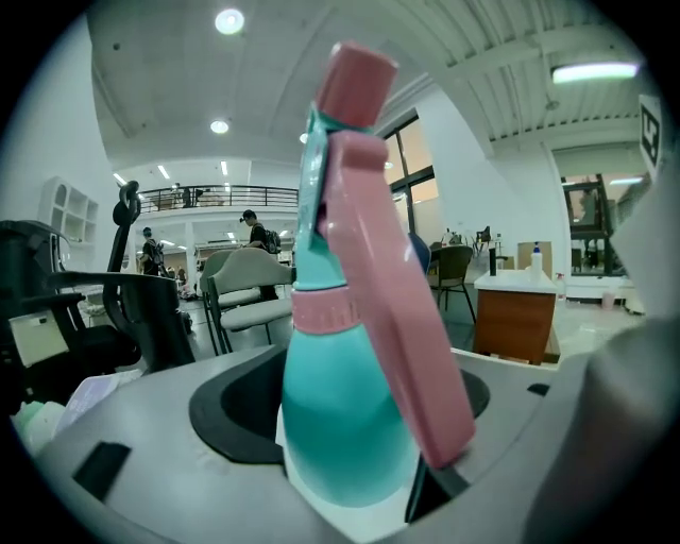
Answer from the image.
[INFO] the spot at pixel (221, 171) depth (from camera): 4.5m
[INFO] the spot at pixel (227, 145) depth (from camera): 4.0m
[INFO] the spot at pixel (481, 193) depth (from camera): 2.3m
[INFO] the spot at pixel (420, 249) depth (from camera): 1.1m
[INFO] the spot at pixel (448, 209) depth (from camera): 2.9m
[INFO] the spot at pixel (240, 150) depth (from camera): 4.4m
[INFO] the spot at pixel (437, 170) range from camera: 2.9m
